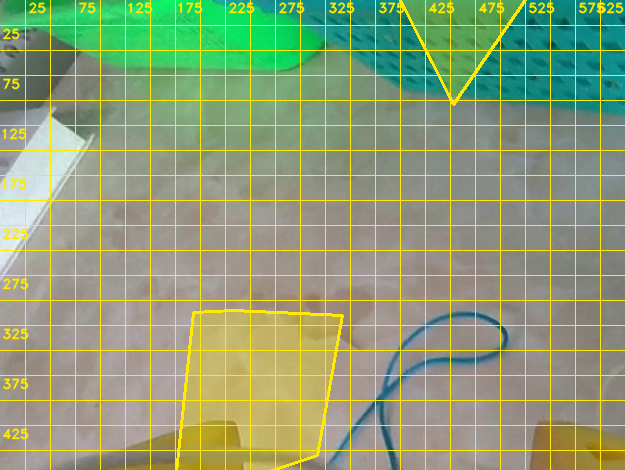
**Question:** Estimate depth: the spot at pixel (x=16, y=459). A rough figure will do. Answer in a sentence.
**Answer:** From the lens, the spot at pixel (x=16, y=459) is about 36 centimeters away.

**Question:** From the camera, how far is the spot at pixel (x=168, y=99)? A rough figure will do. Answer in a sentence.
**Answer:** The distance between the lens and the spot at pixel (x=168, y=99) is 49 centimeters.

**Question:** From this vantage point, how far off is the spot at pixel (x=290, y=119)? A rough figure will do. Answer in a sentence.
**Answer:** Measured from the camera, the spot at pixel (x=290, y=119) is 37 centimeters away.

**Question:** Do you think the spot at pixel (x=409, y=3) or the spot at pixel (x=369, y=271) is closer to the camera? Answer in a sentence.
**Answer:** Between the spot at pixel (x=409, y=3) and the spot at pixel (x=369, y=271), the one that comes first in depth is the spot at pixel (x=409, y=3).

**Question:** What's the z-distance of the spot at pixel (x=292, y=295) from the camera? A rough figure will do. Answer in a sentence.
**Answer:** The spot at pixel (x=292, y=295) has a depth from the camera of 29 centimeters.

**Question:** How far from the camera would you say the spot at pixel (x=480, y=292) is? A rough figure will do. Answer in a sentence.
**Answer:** Along the camera's viewing axis, the spot at pixel (x=480, y=292) is 23 centimeters out.

